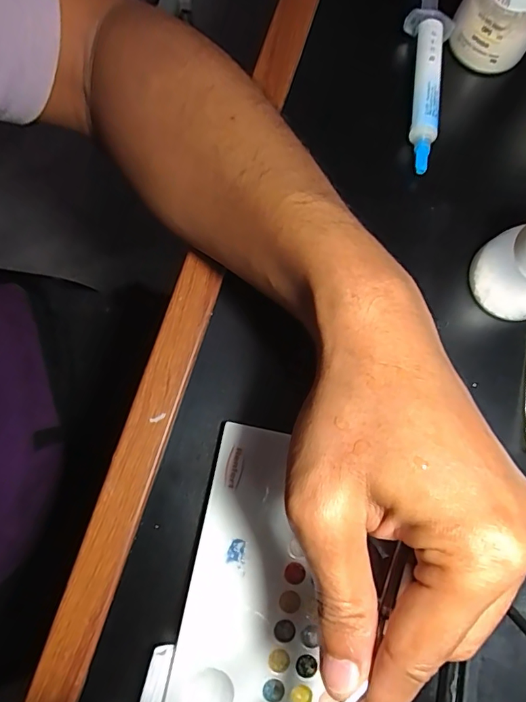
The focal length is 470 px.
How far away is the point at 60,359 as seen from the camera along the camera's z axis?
530 mm

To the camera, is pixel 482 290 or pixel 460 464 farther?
pixel 482 290

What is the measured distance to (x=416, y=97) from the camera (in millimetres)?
291

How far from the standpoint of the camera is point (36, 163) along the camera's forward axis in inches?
43.84

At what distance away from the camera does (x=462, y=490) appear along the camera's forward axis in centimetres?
13.1

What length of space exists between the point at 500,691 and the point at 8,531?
416mm

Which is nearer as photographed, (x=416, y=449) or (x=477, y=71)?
(x=416, y=449)

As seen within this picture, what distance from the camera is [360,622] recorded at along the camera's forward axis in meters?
0.146

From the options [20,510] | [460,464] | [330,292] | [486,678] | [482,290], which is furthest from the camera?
[20,510]

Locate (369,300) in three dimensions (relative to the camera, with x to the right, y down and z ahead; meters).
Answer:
(0.037, -0.017, 0.162)

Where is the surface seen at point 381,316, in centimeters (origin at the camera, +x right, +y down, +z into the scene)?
(4.0, -1.1, 16.1)

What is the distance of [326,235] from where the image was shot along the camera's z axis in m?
0.177

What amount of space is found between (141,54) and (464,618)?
10.57 inches

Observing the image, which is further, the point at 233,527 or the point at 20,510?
the point at 20,510

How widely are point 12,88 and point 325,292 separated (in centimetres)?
19.2

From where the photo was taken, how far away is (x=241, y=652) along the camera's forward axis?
0.721 ft

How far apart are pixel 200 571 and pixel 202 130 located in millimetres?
209

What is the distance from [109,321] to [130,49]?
340mm

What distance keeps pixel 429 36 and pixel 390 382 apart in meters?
0.256

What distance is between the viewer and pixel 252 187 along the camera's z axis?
19.9cm

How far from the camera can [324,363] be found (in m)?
0.166

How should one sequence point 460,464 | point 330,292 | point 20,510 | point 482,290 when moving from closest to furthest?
point 460,464 → point 330,292 → point 482,290 → point 20,510

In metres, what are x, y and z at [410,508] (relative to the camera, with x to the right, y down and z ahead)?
(0.044, 0.047, 0.134)
